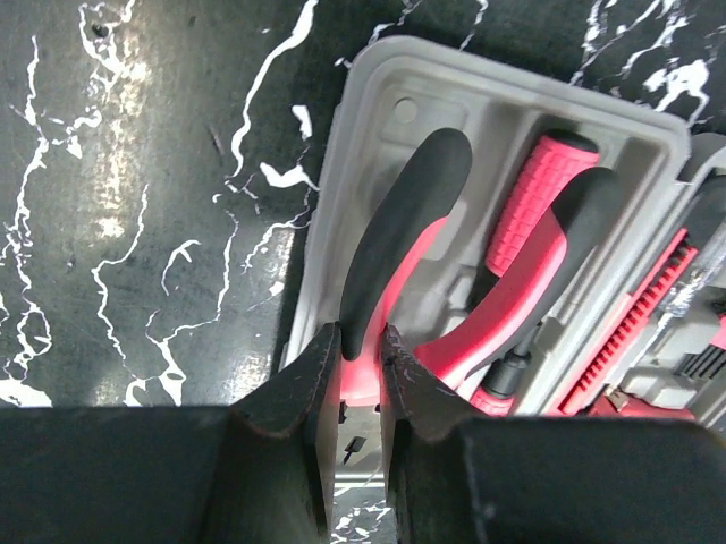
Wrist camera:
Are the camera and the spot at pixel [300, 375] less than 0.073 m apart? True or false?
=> False
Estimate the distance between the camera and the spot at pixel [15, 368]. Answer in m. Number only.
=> 0.182
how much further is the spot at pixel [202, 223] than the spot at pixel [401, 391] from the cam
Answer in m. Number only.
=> 0.074
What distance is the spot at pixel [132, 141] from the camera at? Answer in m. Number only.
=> 0.142
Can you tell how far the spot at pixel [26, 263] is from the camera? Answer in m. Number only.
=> 0.158
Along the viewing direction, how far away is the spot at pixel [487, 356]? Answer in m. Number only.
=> 0.143
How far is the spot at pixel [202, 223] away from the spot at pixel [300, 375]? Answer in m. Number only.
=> 0.090
